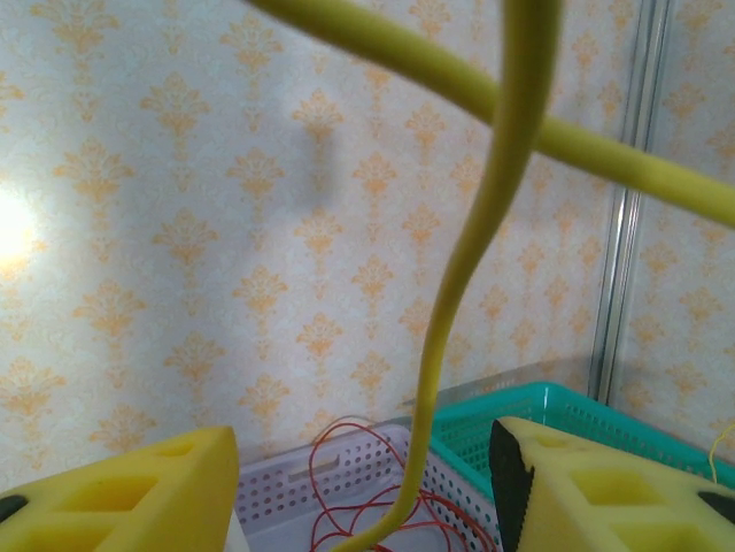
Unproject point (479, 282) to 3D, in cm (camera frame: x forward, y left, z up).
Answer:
(65.0, -16.9, -0.8)

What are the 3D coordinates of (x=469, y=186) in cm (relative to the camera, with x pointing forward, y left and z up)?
(60.3, -14.3, 12.0)

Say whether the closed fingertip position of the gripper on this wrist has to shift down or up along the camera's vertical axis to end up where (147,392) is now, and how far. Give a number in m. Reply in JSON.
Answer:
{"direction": "down", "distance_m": 0.080}

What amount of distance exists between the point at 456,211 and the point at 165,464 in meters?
0.563

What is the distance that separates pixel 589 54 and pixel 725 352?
0.492m

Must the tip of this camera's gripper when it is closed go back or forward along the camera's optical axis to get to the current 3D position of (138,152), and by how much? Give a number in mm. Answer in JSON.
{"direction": "forward", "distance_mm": 308}

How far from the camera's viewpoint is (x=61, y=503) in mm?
64

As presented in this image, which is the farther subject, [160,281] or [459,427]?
[459,427]

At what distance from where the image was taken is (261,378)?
1.666 feet

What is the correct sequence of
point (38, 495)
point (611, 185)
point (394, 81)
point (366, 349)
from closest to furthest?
point (38, 495)
point (394, 81)
point (366, 349)
point (611, 185)

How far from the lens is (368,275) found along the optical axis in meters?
0.552

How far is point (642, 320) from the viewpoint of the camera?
77.4 centimetres

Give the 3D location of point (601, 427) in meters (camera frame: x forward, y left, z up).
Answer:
(0.595, -0.318, -0.199)

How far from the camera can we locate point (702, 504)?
0.193ft

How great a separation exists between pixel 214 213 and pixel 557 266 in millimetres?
547

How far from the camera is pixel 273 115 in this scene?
0.455 metres

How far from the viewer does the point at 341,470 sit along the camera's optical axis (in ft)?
1.845

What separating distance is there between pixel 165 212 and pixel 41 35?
0.162 m

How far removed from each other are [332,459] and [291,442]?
5.6cm

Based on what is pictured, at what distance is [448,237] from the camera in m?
0.604

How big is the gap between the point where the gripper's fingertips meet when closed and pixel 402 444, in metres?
0.528

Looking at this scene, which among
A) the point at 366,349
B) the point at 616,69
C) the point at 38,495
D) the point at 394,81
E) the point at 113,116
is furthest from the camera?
the point at 616,69

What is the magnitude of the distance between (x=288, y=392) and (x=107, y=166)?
30.2 centimetres

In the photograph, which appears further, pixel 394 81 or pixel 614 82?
pixel 614 82

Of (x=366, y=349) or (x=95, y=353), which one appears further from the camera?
(x=366, y=349)

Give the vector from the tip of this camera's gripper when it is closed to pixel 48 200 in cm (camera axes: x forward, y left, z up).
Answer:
(28.1, 26.4, 9.9)

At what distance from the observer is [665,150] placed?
713 mm
